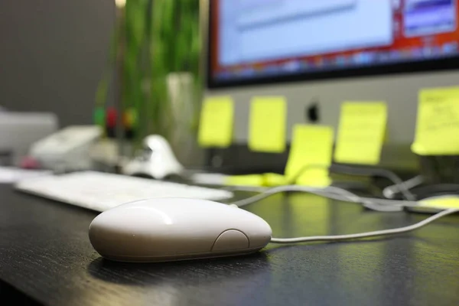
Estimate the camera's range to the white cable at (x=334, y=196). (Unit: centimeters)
85.0 centimeters.
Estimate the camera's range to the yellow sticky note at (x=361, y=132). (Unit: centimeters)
96.5 centimeters.
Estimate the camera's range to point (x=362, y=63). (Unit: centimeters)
95.4 centimeters.
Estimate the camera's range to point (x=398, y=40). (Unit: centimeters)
90.3 centimeters.
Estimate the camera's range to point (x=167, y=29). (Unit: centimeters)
136.3 centimeters.
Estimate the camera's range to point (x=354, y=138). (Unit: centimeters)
97.2 centimeters.
